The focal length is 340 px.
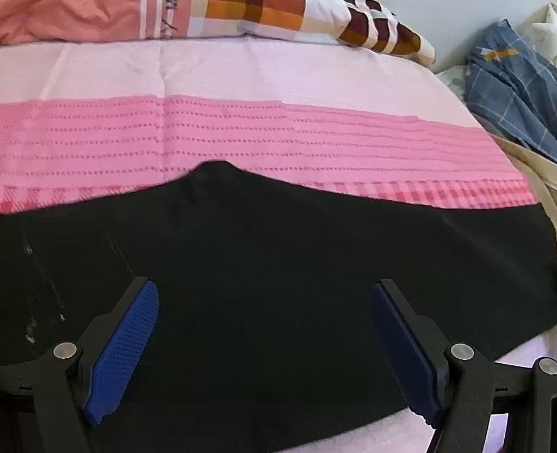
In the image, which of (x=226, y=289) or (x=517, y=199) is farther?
(x=517, y=199)

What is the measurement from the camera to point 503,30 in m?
0.701

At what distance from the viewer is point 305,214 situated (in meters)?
0.295

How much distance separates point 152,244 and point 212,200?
0.065 metres

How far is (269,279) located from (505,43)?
3.181ft

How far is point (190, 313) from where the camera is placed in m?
0.217

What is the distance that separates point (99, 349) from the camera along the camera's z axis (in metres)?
0.073

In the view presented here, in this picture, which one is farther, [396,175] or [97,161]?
[396,175]

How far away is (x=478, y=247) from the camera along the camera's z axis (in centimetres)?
34.8

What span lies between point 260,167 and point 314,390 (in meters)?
0.215

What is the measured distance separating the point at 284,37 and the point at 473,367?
0.570 m

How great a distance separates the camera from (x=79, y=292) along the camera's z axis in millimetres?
188

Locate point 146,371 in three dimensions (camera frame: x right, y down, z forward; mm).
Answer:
(-82, 94, 187)

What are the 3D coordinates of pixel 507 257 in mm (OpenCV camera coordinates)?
(293, 47, 356)

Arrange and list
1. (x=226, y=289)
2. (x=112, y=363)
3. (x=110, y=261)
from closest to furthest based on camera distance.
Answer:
(x=112, y=363) → (x=110, y=261) → (x=226, y=289)

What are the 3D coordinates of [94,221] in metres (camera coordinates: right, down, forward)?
(-0.131, -0.001, 0.215)

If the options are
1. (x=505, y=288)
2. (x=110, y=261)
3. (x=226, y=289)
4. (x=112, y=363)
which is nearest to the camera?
(x=112, y=363)

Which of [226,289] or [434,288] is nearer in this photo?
[226,289]

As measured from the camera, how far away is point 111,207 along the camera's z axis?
23.4cm

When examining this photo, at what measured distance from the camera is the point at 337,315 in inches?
9.91

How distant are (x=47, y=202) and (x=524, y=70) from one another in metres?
1.065

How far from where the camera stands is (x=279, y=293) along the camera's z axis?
0.247m

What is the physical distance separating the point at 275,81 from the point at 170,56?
154 mm
